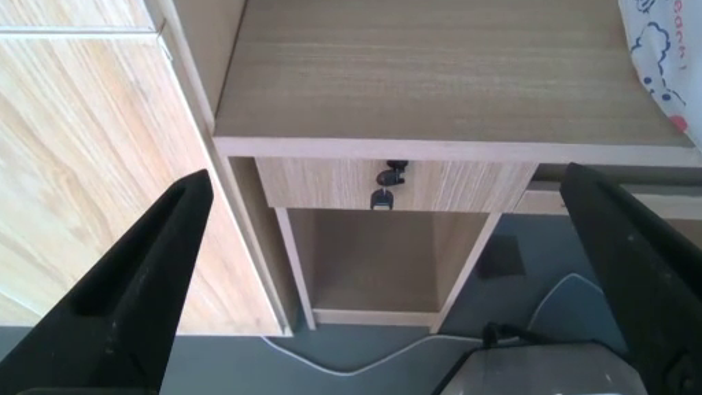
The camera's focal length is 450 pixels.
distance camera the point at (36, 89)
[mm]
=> 361
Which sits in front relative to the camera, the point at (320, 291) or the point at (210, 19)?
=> point at (210, 19)
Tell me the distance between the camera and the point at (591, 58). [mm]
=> 474
